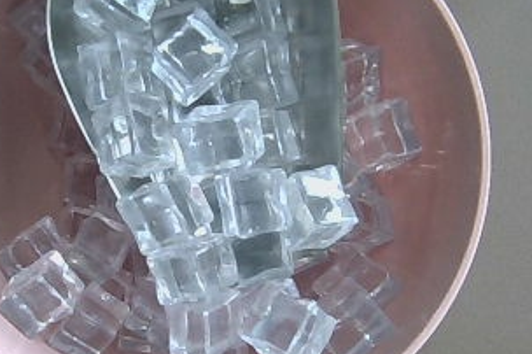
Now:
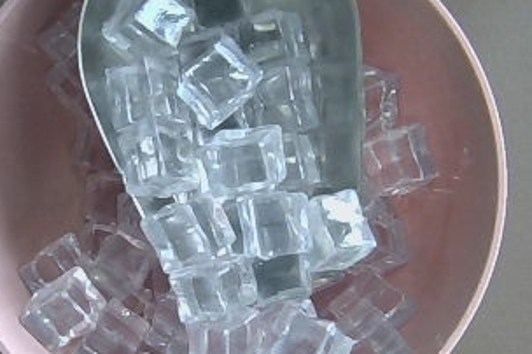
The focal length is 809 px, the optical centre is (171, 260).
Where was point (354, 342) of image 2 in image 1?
[337, 321]
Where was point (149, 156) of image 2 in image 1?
[123, 135]
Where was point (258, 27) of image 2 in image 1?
[233, 0]
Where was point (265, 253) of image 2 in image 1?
[243, 231]
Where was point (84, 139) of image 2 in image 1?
[61, 120]
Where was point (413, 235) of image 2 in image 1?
[398, 212]
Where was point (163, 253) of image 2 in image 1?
[140, 234]
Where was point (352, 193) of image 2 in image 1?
[333, 169]
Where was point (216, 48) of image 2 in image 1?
[189, 21]
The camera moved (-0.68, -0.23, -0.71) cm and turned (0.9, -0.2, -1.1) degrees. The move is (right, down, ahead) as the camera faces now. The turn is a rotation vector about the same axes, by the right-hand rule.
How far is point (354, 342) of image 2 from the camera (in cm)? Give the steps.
Match in image 1: (337, 321)
Lens distortion: small
Without the rotation = (337, 321) rotated by (-0.9, 0.2, 1.1) degrees = (339, 337)
Parallax in x = 339 - 354 = -15 px
Pixels from centre = 339 - 171 = 168 px
Depth = (focal length * move right - pixels from centre * move ahead) / parallax = (809 * (-0.68) - 168 * (-0.71)) / (-15) = (-550.12 - (-119.28)) / (-15) = -430.84 / (-15) = 28.7 cm
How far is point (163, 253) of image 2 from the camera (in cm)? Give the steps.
Match in image 1: (140, 234)
Lens distortion: small
Without the rotation = (140, 234) rotated by (-0.9, 0.2, 1.1) degrees = (143, 246)
Parallax in x = 143 - 163 = -20 px
Pixels from centre = 143 - 171 = -28 px
Depth = (focal length * move right - pixels from centre * move ahead) / parallax = (809 * (-0.68) - (-28) * (-0.71)) / (-20) = (-550.12 - 19.88) / (-20) = -570 / (-20) = 28.5 cm
